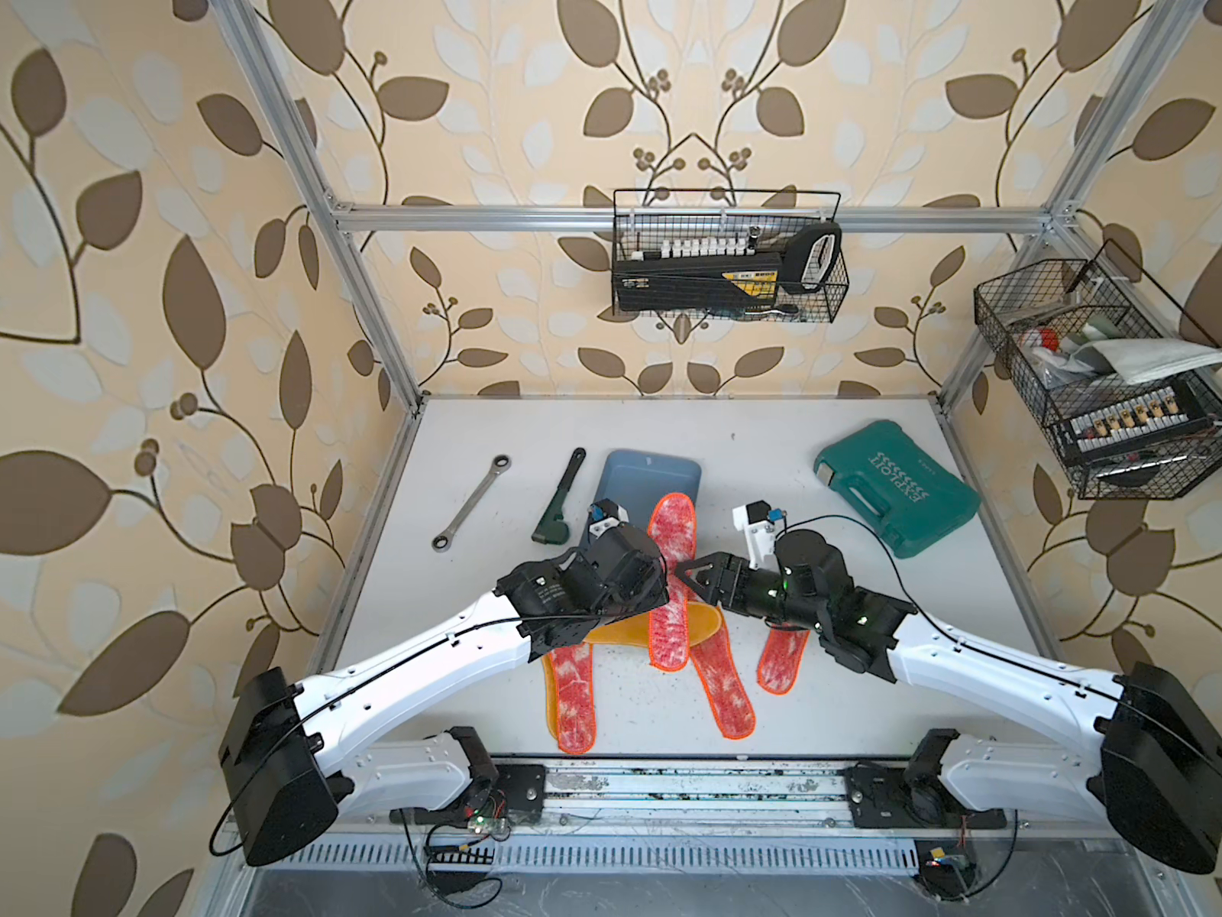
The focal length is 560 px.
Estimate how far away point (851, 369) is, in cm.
119.7
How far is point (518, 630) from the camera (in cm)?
50.1
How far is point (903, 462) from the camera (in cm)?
105.0
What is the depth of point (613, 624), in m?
0.610
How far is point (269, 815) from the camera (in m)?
0.391
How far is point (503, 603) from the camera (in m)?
0.518
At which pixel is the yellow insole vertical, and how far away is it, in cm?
(550, 666), 85.6 cm
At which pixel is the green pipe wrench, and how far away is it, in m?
(553, 529), 1.011 m
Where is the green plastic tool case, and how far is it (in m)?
(916, 504), 0.999 m
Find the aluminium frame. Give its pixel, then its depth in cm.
(402, 384), 120.6 cm
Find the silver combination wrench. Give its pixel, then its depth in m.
(442, 543), 1.000 m
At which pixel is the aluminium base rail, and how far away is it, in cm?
(603, 815), 74.3 cm
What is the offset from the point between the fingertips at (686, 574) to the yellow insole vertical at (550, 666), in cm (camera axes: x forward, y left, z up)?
7.7, 20.2, -15.7
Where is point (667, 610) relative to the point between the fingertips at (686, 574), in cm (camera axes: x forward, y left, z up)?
-1.3, 2.7, -4.6
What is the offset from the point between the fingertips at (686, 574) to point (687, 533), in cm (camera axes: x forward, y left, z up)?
0.8, -0.2, 5.5
